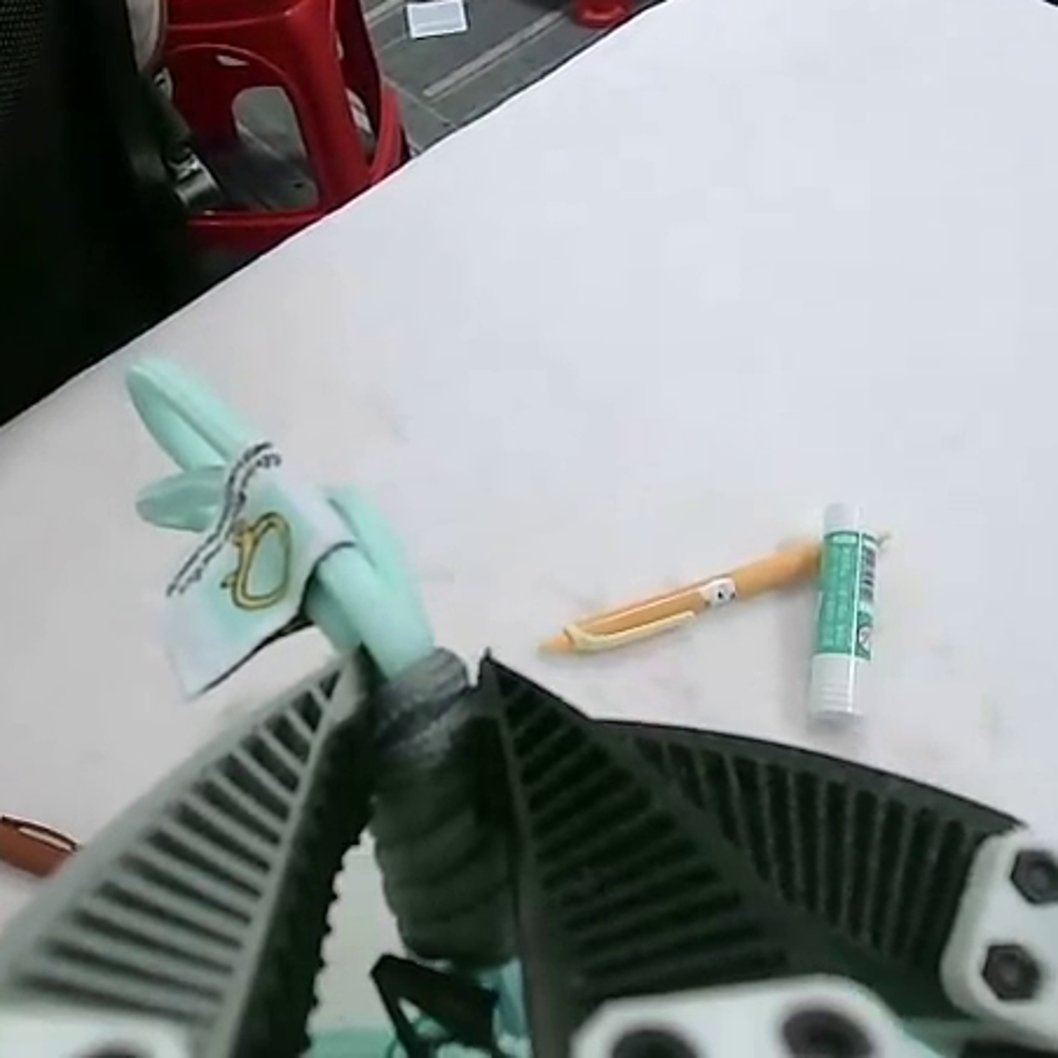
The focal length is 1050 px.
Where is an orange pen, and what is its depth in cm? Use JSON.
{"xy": [677, 605], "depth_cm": 42.6}
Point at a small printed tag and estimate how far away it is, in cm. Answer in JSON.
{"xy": [232, 569], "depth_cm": 14.7}
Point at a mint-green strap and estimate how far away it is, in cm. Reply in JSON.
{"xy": [371, 605], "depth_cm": 13.4}
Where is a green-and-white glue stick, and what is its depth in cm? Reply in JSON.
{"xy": [846, 619], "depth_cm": 39.6}
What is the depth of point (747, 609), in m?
0.43
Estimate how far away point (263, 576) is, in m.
0.14
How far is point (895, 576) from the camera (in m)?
0.43
